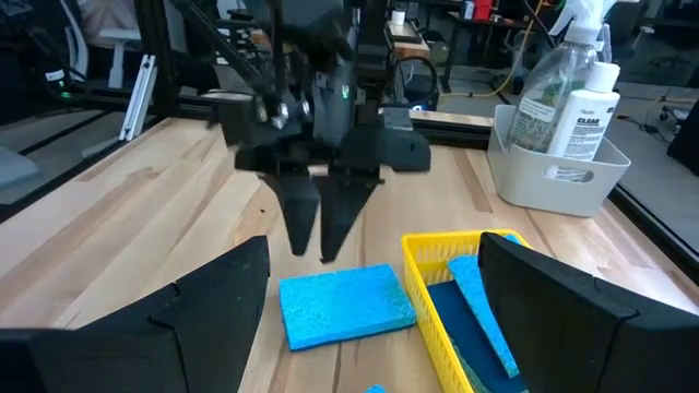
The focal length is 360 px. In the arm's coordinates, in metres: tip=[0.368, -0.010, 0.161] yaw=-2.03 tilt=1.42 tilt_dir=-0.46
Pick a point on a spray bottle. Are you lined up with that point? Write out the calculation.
Spray bottle: pixel (570, 55)
Spot straight below the gripper: below the image
Offset right in the image ≈ 0.257 m
Offset up in the image ≈ 0.368 m
Image right, in the arm's axes = (cos(yaw), sin(yaw)) = (cos(-2.03), sin(-2.03)) = (-0.443, -0.896)
Image up, in the arm's axes = (-sin(yaw), cos(yaw)) = (0.896, -0.443)
Move = offset right × image right + offset up × image up = 0.257 × (-0.443, -0.896) + 0.368 × (0.896, -0.443) = (0.216, -0.393) m
New position = tip + move = (0.368, -0.010) + (0.216, -0.393) = (0.584, -0.403) m
Length of the move = √(0.216² + (-0.393)²) = 0.448 m
Lined up (within 0.02 m)? 0.448 ≥ 0.02, so no
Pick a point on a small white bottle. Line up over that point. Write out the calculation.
Small white bottle: pixel (587, 109)
Spot straight below the gripper: below the image
Offset right in the image ≈ 0.263 m
Offset up in the image ≈ 0.313 m
Image right, in the arm's axes = (cos(yaw), sin(yaw)) = (cos(-2.03), sin(-2.03)) = (-0.443, -0.896)
Image up, in the arm's axes = (-sin(yaw), cos(yaw)) = (0.896, -0.443)
Move = offset right × image right + offset up × image up = 0.263 × (-0.443, -0.896) + 0.313 × (0.896, -0.443) = (0.164, -0.374) m
New position = tip + move = (0.368, -0.010) + (0.164, -0.374) = (0.532, -0.384) m
Length of the move = √(0.164² + (-0.374)²) = 0.408 m
Lined up already (within 0.02 m)? 0.408 ≥ 0.02, so no
